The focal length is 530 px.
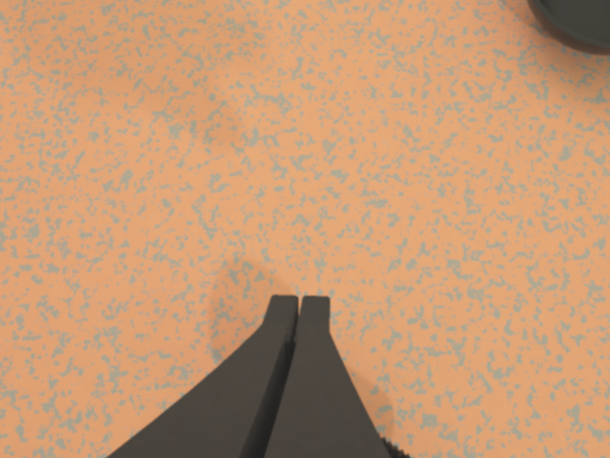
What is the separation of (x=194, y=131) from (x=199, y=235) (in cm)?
5.2

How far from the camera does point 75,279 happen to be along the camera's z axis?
0.234m

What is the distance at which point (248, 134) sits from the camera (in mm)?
251

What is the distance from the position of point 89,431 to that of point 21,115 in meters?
0.151

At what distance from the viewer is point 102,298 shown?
231 mm

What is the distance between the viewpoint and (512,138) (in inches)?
9.66

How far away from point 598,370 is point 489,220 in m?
0.076

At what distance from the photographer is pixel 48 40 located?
0.886 feet

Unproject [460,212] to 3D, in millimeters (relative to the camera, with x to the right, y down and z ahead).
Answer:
(70, -8, 236)

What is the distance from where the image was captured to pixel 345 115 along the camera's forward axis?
0.826 ft

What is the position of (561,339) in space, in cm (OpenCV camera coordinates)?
(10.8, 4.6, 21.9)

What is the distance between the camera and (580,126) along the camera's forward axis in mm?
246

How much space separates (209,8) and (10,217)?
0.141m

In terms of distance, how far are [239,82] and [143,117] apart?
4.9cm

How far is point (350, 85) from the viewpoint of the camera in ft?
0.842

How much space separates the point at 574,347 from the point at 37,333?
0.227 m

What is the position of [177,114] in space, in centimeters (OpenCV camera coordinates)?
(-6.1, -5.5, 25.5)

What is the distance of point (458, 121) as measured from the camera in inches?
9.80
